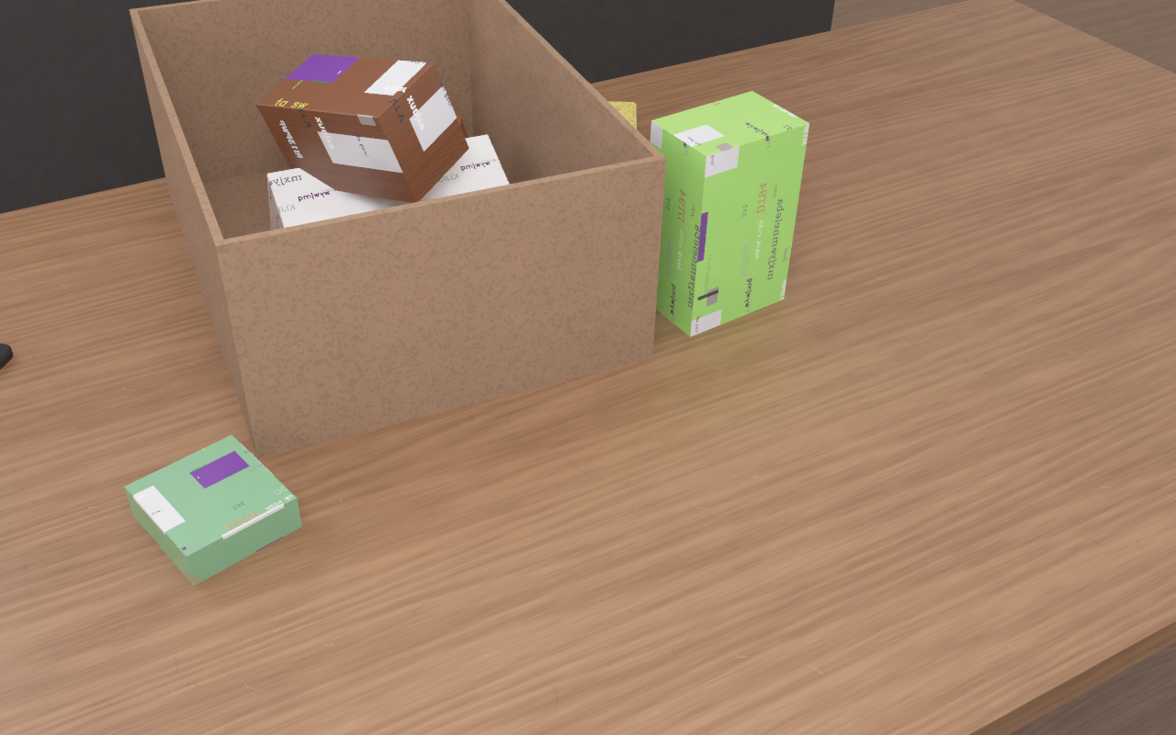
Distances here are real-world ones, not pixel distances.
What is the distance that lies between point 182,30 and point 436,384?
423 mm

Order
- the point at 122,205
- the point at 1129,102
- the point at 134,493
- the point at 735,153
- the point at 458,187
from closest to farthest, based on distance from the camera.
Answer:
1. the point at 134,493
2. the point at 735,153
3. the point at 458,187
4. the point at 122,205
5. the point at 1129,102

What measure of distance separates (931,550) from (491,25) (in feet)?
1.974

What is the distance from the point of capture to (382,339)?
2.642ft

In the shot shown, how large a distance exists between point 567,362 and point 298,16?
42.5 cm

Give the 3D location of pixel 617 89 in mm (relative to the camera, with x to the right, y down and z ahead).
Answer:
(32, -300, 1297)

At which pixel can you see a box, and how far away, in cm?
(727,209), 88.6 cm

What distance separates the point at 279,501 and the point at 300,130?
27.9cm

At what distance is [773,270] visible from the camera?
0.956 metres

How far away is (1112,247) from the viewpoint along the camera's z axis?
1061 millimetres

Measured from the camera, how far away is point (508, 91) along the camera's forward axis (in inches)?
42.01

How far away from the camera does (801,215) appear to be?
109.4 centimetres

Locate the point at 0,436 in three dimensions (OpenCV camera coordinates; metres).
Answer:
(-0.406, 0.048, 0.832)

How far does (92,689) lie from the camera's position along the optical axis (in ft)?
2.190

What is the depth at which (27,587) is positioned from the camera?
2.378ft

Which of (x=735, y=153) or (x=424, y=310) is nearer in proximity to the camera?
(x=424, y=310)

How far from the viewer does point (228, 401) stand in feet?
2.845

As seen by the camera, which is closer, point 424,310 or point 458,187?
point 424,310
